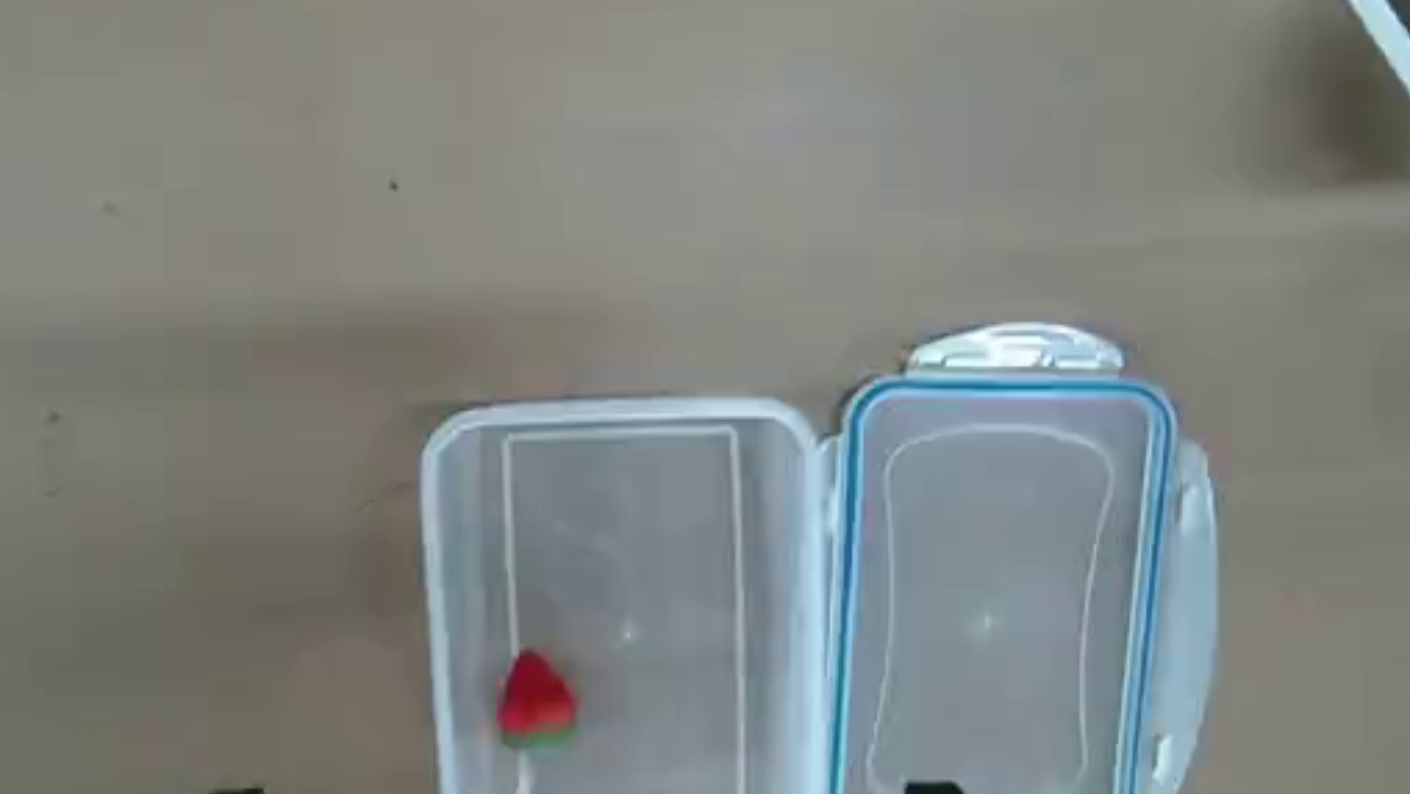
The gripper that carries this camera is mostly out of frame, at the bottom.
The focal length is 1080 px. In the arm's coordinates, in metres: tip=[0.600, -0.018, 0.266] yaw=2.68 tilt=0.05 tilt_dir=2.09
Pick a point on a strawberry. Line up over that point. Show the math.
Strawberry: pixel (539, 700)
Where the gripper would land: (609, 464)
Error right in the image ≈ -0.027 m
Error up in the image ≈ -0.091 m
Image right, in the arm's axes = (cos(yaw), sin(yaw)) = (cos(2.68), sin(2.68)) = (-0.895, 0.445)
Image up, in the arm's axes = (-sin(yaw), cos(yaw)) = (-0.445, -0.895)
Move = error right × image right + error up × image up = -0.027 × (-0.895, 0.445) + (-0.091) × (-0.445, -0.895) = (0.065, 0.069) m
Goal = tip + move = (0.600, -0.018) + (0.065, 0.069) = (0.665, 0.051) m
Distance to move = √(0.065² + 0.069²) = 0.095 m
Lined up to begin with (within 0.02 m)? 0.095 ≥ 0.02, so no
